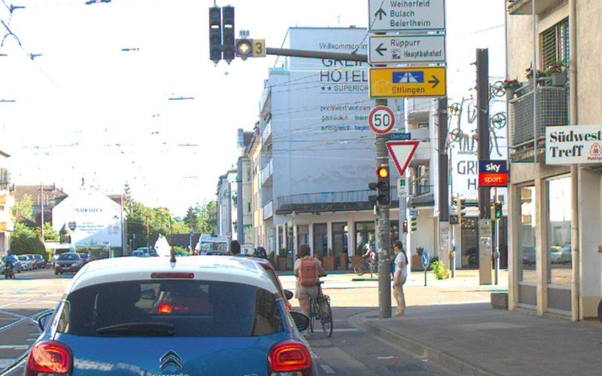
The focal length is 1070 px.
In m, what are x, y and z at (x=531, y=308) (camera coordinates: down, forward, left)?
(2.38, 22.16, -4.78)

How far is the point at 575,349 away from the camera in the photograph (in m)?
14.3

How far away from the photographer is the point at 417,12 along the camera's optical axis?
23.5m

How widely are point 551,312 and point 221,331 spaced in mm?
16284

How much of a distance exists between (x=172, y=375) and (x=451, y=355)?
374 inches

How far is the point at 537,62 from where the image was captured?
21452 millimetres

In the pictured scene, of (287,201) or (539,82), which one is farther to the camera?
(287,201)

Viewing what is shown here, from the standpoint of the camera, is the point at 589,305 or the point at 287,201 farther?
the point at 287,201

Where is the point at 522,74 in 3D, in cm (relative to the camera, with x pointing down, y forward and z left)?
(-225, 2256, -462)

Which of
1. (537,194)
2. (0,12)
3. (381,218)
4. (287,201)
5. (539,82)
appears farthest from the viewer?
(287,201)

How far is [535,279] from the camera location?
21.3m

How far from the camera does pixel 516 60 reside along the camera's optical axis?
22988 millimetres

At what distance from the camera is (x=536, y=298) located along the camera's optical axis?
22.1 meters

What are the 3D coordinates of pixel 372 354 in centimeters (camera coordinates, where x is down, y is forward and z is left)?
(243, 1627, -110)

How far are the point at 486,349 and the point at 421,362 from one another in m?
0.94

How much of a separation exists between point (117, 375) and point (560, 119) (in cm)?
1504

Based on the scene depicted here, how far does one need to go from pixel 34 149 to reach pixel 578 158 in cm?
2730

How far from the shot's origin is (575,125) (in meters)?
18.8

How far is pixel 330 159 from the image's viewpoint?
244 ft

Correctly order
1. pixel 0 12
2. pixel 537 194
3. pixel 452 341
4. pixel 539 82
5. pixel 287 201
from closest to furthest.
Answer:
pixel 452 341 < pixel 0 12 < pixel 539 82 < pixel 537 194 < pixel 287 201

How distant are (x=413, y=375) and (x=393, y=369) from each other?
92 cm

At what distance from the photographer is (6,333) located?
1958 cm

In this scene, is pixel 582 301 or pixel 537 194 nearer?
pixel 582 301
